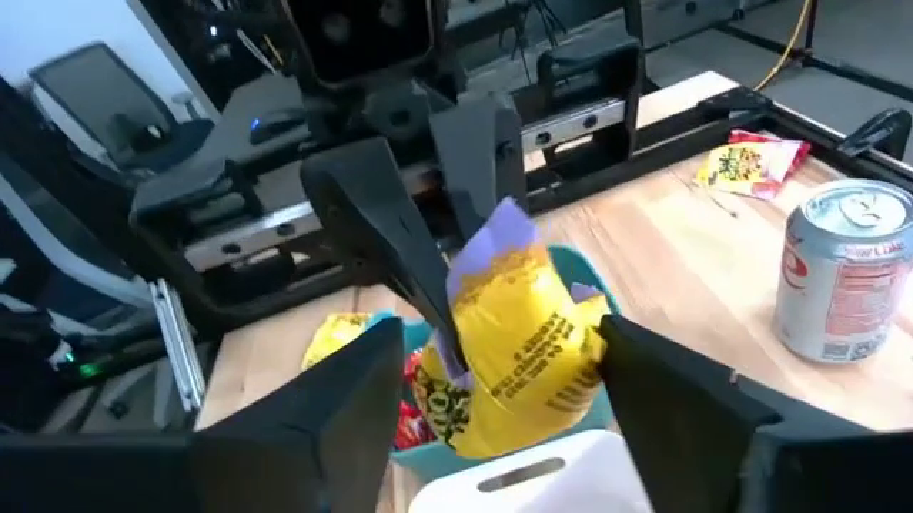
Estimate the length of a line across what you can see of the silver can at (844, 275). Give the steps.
True size: about 12.6 cm
Opposite edges: (832, 362), (858, 180)
Size in pixels = sqrt((858 - 832)^2 + (362 - 180)^2) = 184 px
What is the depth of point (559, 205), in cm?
57.1
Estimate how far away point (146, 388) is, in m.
1.96
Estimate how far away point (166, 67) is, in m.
2.95
